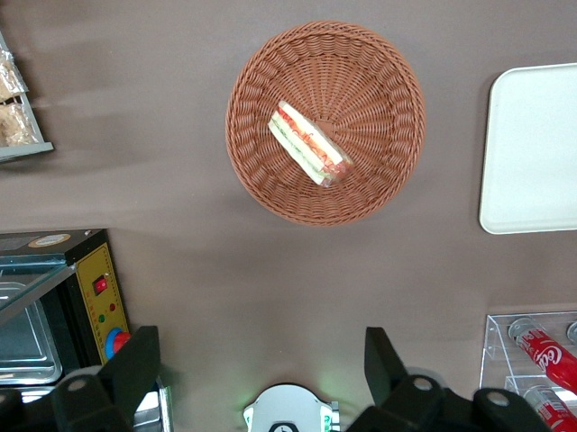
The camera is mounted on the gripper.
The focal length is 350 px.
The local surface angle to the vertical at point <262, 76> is 32°.
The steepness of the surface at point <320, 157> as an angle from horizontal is 38°.
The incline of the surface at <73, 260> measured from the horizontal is 89°.
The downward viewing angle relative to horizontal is 72°.
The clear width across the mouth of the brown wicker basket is 27.4 cm.
